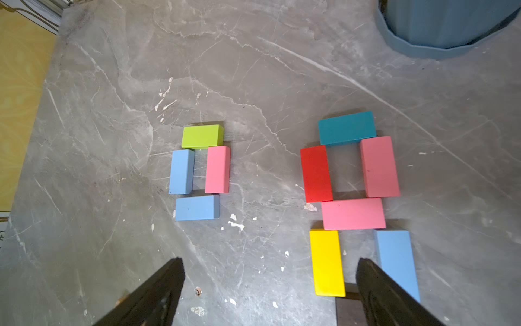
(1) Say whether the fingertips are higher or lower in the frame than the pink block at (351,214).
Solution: The fingertips are lower in the frame.
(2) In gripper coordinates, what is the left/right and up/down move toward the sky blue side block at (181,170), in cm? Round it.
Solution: Shift 12 cm to the left and 4 cm down.
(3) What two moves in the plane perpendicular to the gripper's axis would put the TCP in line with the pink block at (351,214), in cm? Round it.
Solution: To line the gripper up with the pink block at (351,214) in its own frame, it should move 9 cm to the right and 4 cm down.
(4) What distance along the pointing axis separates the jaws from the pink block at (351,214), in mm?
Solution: Close to 89 mm.
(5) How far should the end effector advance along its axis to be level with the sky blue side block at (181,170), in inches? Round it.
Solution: About 7 in, forward only.
